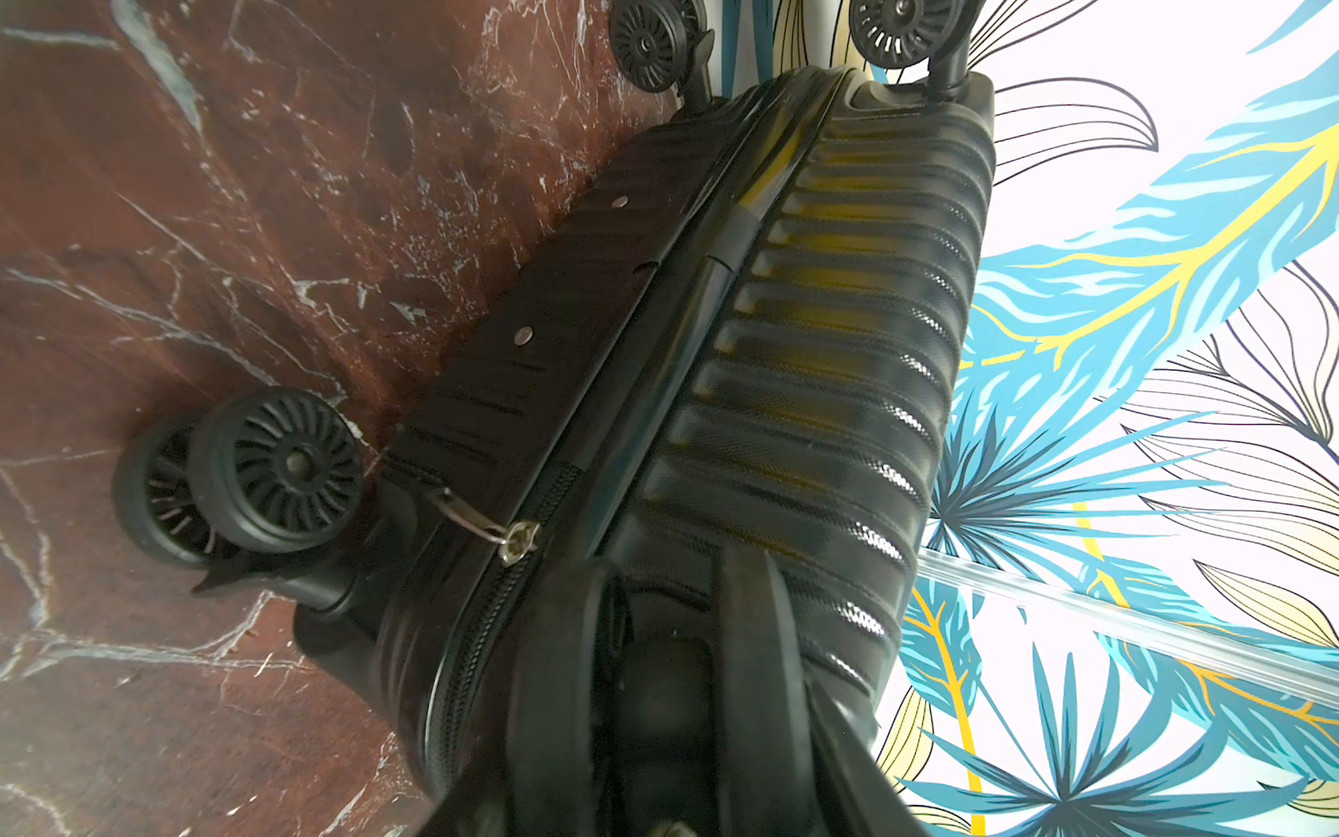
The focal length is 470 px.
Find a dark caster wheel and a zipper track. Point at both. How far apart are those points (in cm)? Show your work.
Dark caster wheel: at (899, 30), depth ≈ 20.9 cm
Zipper track: at (504, 579), depth ≈ 13.7 cm
Difference across the image ≈ 25.7 cm
Depth difference = 20.9 - 13.7 = 7.2 cm
Total distance = √(difference across the image² + depth difference²) = √(25.7² + 7.2²) = 26.7 cm
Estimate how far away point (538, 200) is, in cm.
28.2
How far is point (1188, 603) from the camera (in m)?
0.64
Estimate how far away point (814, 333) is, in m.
0.16
